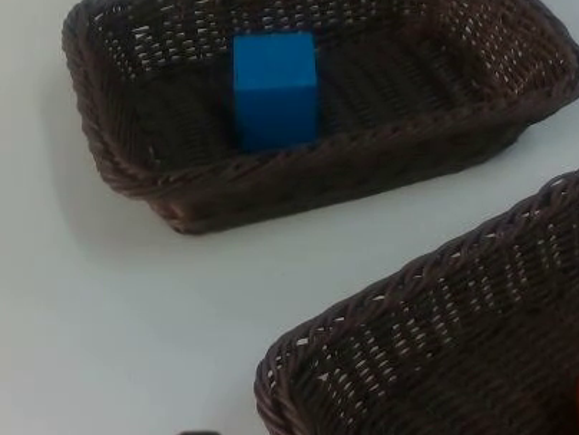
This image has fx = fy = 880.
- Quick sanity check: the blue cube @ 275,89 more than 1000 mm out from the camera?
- No
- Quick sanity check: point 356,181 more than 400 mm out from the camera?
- Yes
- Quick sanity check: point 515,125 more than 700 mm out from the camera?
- No
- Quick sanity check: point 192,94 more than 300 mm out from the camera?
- Yes
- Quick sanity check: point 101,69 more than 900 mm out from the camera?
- No
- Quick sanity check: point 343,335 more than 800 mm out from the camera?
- No
